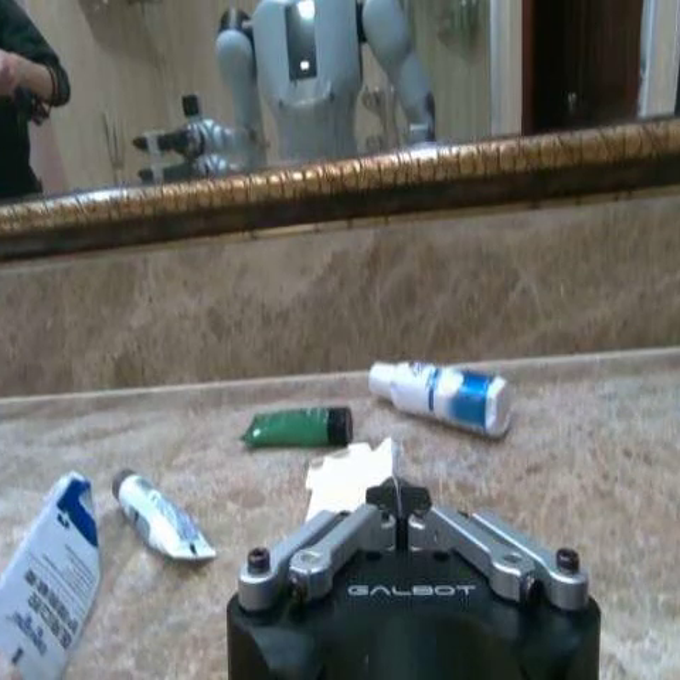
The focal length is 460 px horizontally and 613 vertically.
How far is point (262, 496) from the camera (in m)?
0.363
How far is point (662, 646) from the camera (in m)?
0.225
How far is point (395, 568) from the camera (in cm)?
14.2
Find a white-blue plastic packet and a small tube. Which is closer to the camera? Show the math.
White-blue plastic packet: at (46, 573), depth ≈ 27.0 cm
Small tube: at (159, 514), depth ≈ 32.7 cm
Compare the depths: 27.0 < 32.7
Closer to the camera: white-blue plastic packet
